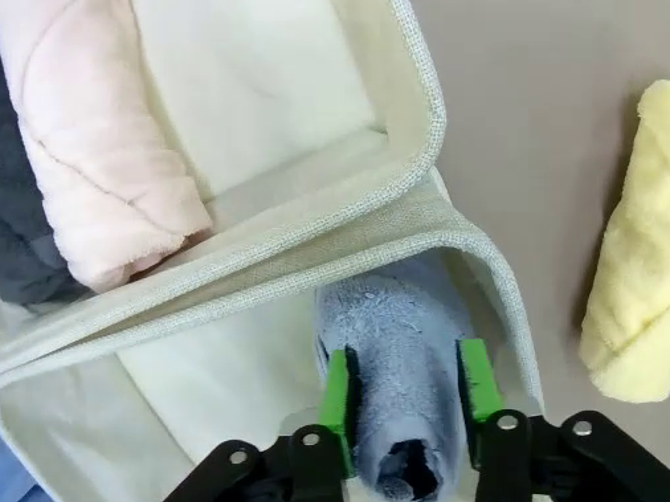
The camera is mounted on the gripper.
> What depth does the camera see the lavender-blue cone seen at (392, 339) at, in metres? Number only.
0.152
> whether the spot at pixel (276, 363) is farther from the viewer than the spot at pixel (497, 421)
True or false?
true
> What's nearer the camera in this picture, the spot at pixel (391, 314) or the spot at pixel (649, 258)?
spot at pixel (391, 314)
